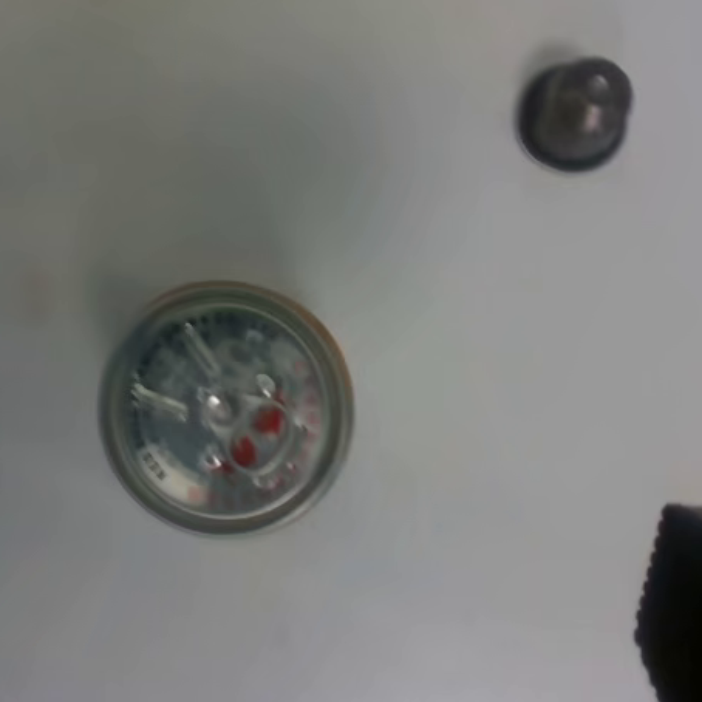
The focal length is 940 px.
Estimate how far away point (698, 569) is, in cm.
11.0
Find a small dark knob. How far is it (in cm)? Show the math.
Pixel: (574, 113)
Opposite edges: (518, 115), (628, 115)
Size in pixels = 628 - 518 = 110 px
True size ≈ 3.4 cm
Depth = focal length * true size / size in pixels = 940 * 3.4 / 110 = 29.1 cm
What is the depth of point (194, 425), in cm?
22.1
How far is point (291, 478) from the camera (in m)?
0.22
